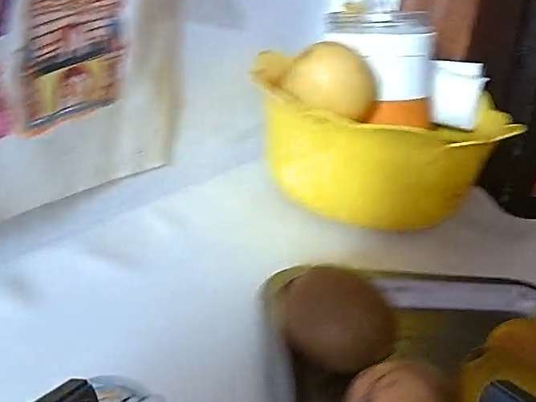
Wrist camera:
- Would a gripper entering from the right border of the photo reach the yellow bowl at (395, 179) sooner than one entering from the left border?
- Yes
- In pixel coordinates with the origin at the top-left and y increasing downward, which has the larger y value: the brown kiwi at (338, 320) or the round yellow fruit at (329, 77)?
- The brown kiwi
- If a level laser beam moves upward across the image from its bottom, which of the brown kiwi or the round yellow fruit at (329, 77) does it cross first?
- The brown kiwi
